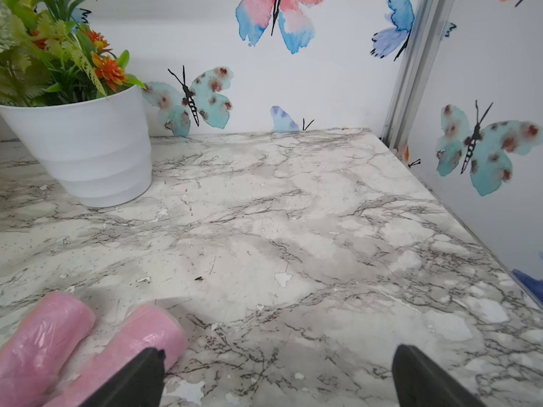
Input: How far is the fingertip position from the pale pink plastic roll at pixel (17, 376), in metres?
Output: Around 0.172 m to the pale pink plastic roll at pixel (17, 376).
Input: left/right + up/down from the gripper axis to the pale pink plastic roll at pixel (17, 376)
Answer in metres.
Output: In the end effector's frame, pointing the fingers straight at the pale pink plastic roll at pixel (17, 376) calls for a shift of 0.158 m to the left and 0.060 m down.
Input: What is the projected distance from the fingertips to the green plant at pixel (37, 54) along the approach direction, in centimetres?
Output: It's 18.3 cm.
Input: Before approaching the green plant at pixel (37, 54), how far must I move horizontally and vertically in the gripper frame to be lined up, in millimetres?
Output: To line the gripper up with the green plant at pixel (37, 54) in its own frame, it should move 202 mm to the left and 111 mm up.
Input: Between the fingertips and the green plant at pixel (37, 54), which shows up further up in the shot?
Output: The green plant at pixel (37, 54) is further up in the shot.
